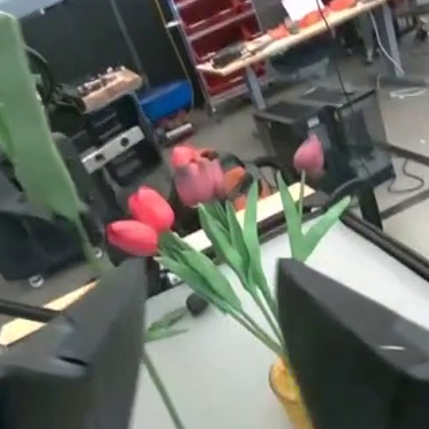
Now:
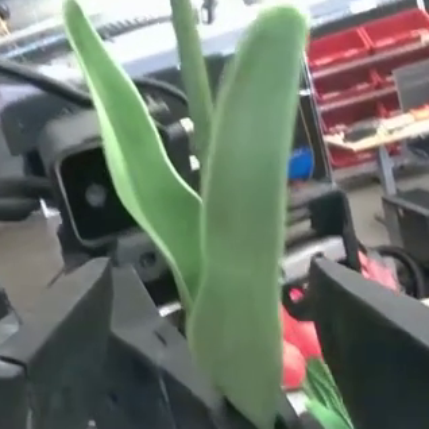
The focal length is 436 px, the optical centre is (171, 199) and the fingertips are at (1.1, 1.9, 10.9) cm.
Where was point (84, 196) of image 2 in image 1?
out of view
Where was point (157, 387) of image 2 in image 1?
[24, 226]
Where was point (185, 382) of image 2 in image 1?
[35, 214]
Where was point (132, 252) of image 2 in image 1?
out of view
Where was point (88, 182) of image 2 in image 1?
out of view
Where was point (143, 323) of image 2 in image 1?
[10, 198]
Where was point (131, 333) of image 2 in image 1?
[6, 205]
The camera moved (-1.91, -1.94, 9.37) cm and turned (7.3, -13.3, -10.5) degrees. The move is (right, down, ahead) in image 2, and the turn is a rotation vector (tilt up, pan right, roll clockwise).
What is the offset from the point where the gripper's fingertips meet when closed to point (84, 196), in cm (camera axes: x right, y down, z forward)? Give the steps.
In image 1: out of view, so can't triangulate
Depth by eye ≈ 18.7 cm
Right of the camera = (x - centre x) · depth / focal length = (84 - 171) · 18.7 / 436 = -3.7 cm
Down from the camera = (y - centre y) · depth / focal length = (196 - 199) · 18.7 / 436 = -0.1 cm
From the fingertips = (right, down, depth) - fingertips = (-3.7, -0.1, 18.7) - (1.1, 1.9, 10.9) = (-4.8, -2.0, 7.8) cm
Between the fingers? no
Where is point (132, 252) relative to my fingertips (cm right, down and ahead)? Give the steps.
In image 1: out of view, so can't triangulate
Depth by eye ≈ 16.7 cm
Right of the camera = (x - centre x) · depth / focal length = (132 - 171) · 16.7 / 436 = -1.5 cm
Down from the camera = (y - centre y) · depth / focal length = (252 - 199) · 16.7 / 436 = 2.0 cm
From the fingertips = (right, down, depth) - fingertips = (-1.5, 2.0, 16.7) - (1.1, 1.9, 10.9) = (-2.6, 0.1, 5.8) cm
Between the fingers? no
